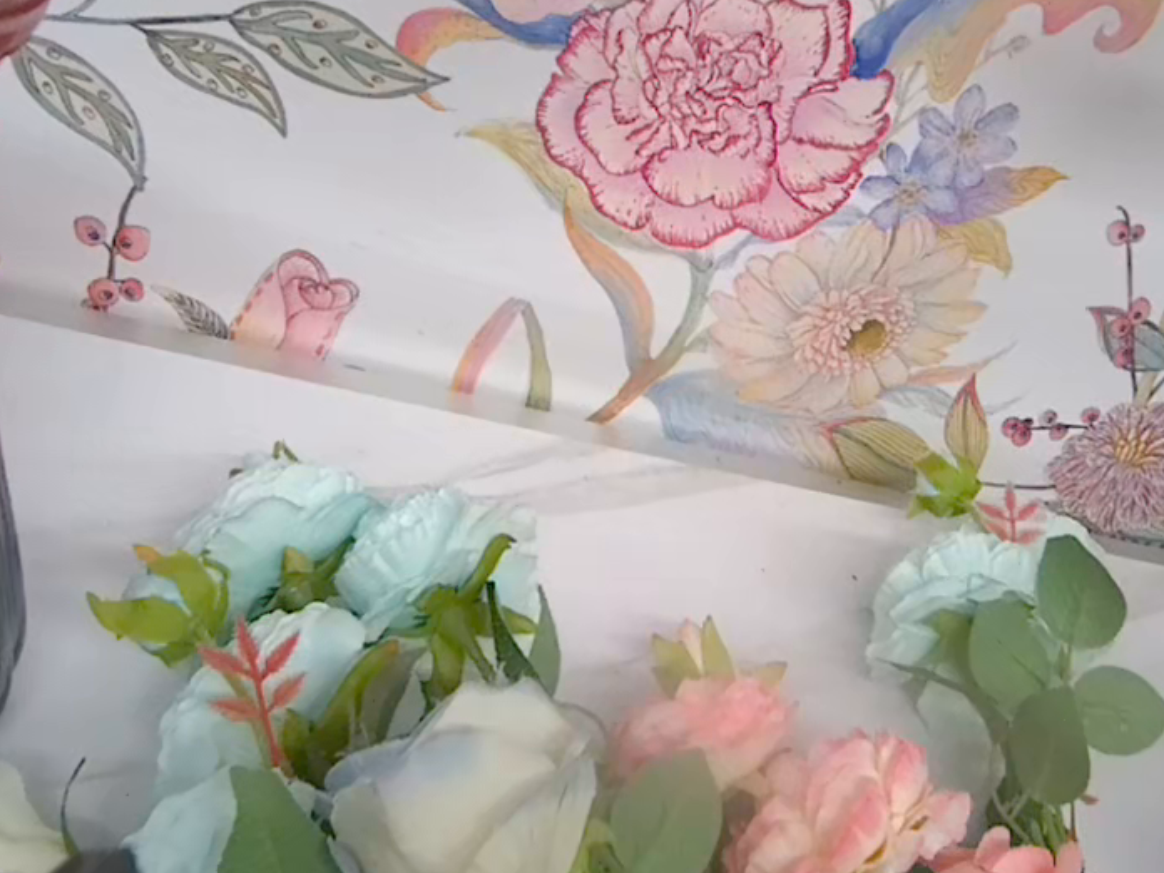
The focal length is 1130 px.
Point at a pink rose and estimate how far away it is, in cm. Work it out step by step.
Location: (706, 114)
Opposite edges: (570, 35), (860, 174)
Span in the image = √((860 - 570)² + (174 - 35)²) = 322 px
Actual span ≈ 14.8 cm
Depth = focal length · actual span / span in the image = 1130 · 14.8 / 322 = 51.9 cm
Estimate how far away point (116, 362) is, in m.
0.480
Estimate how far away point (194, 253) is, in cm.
52.5
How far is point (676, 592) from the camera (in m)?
0.466
